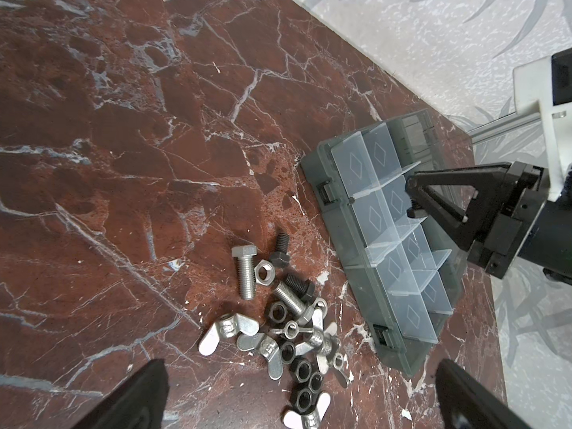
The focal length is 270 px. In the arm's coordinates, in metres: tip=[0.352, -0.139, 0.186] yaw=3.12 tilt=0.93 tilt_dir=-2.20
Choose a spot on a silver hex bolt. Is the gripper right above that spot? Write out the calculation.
Silver hex bolt: pixel (245, 271)
Going straight down, the gripper lands at: (175, 331)
Error right in the image ~ 0.055 m
Error up in the image ~ 0.049 m
Image right, in the arm's axes = (cos(yaw), sin(yaw)) = (cos(3.12), sin(3.12)) = (-1.000, 0.022)
Image up, in the arm's axes = (-sin(yaw), cos(yaw)) = (-0.022, -1.000)
Move = error right * image right + error up * image up = 0.055 * (-1.000, 0.022) + 0.049 * (-0.022, -1.000) = (-0.056, -0.048) m
Target = tip + move = (0.352, -0.139) + (-0.056, -0.048) = (0.296, -0.187) m
Distance to move = sqrt((-0.056)**2 + (-0.048)**2) = 0.074 m
Lined up (within 0.02 m)? 0.074 >= 0.02, so no
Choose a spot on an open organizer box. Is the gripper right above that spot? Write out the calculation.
Open organizer box: pixel (340, 230)
Going straight down, the gripper lands at: (175, 331)
Error right in the image ~ 0.171 m
Error up in the image ~ 0.101 m
Image right, in the arm's axes = (cos(yaw), sin(yaw)) = (cos(3.12), sin(3.12)) = (-1.000, 0.022)
Image up, in the arm's axes = (-sin(yaw), cos(yaw)) = (-0.022, -1.000)
Move = error right * image right + error up * image up = 0.171 * (-1.000, 0.022) + 0.101 * (-0.022, -1.000) = (-0.173, -0.097) m
Target = tip + move = (0.352, -0.139) + (-0.173, -0.097) = (0.179, -0.236) m
Distance to move = sqrt((-0.173)**2 + (-0.097)**2) = 0.198 m
Lined up (within 0.02 m)? 0.198 >= 0.02, so no
